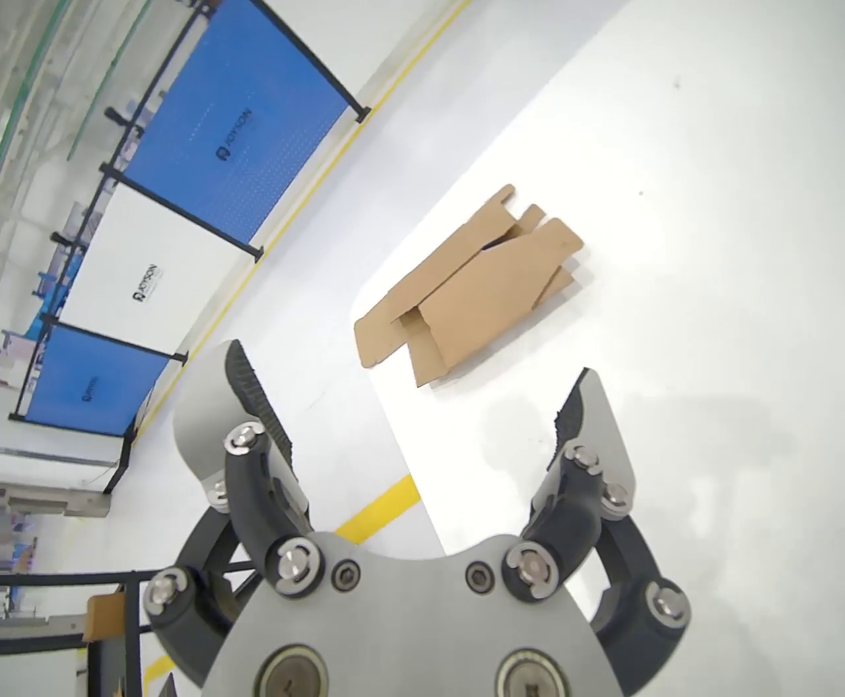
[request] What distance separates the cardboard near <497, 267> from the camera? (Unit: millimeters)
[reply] Depth: 263 mm.
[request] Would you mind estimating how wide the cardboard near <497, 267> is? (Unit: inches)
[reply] Best guess: 6.7 in.
